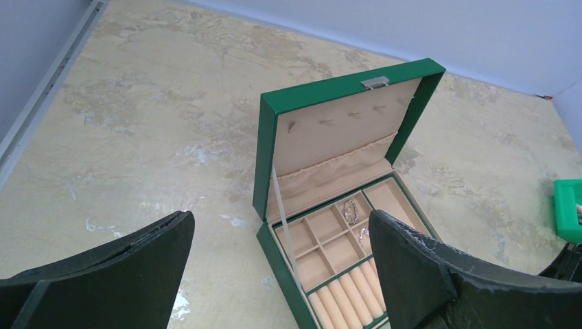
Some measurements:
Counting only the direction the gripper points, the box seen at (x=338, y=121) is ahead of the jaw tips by 0.18 metres.
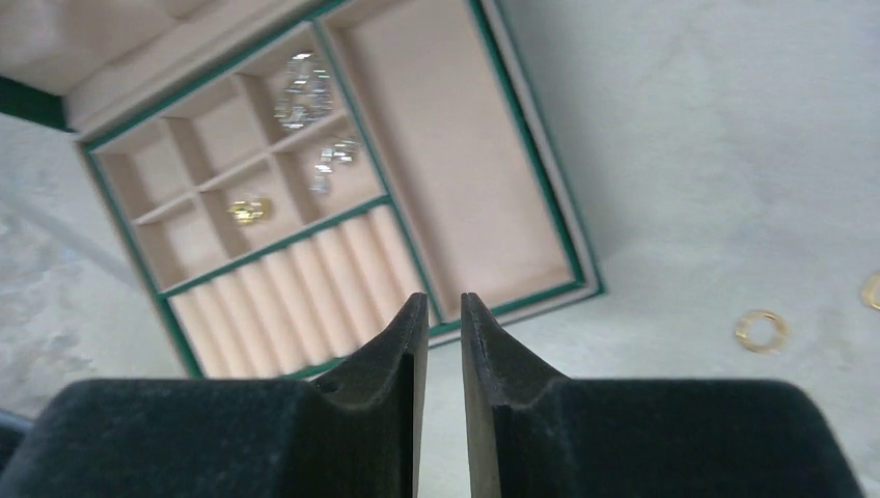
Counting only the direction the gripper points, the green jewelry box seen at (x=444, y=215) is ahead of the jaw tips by 0.07 metres.
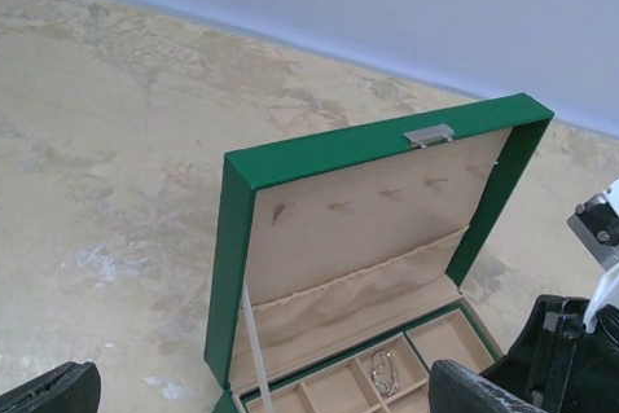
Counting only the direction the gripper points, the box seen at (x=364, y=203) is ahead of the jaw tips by 0.19 metres.
